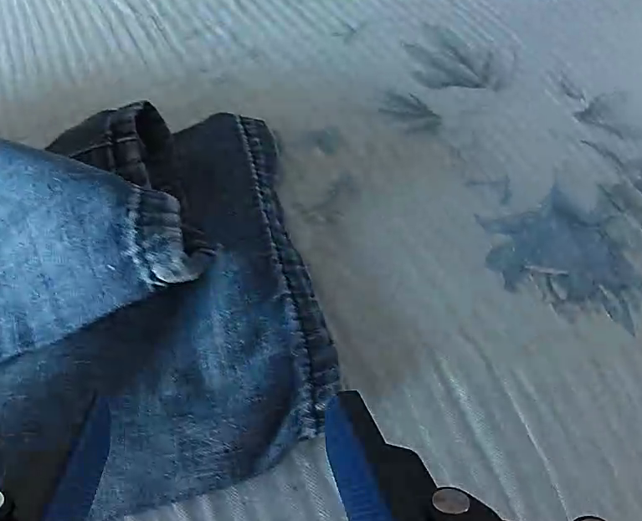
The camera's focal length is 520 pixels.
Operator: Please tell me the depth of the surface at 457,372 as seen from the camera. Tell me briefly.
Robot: The surface at 457,372 lies at roughly 16.1 centimeters from the camera.
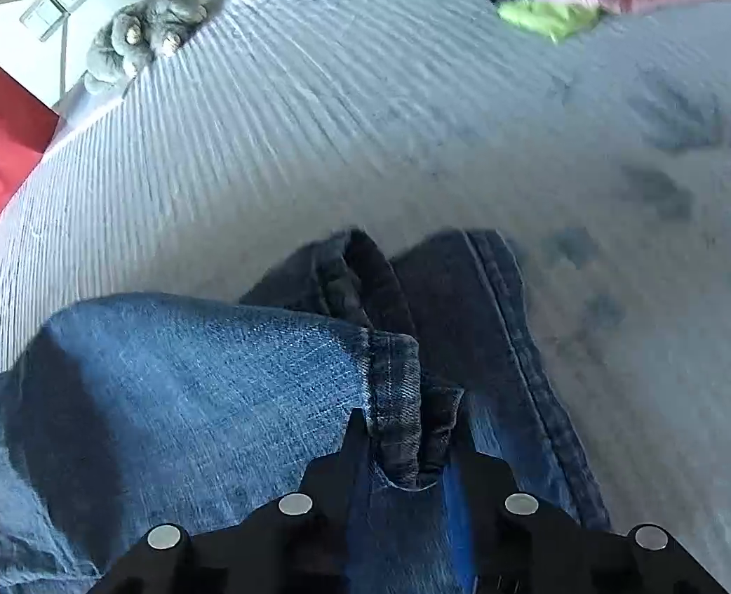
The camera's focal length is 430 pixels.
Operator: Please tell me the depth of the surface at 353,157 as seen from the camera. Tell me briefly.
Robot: The surface at 353,157 lies at roughly 19.2 centimeters from the camera.
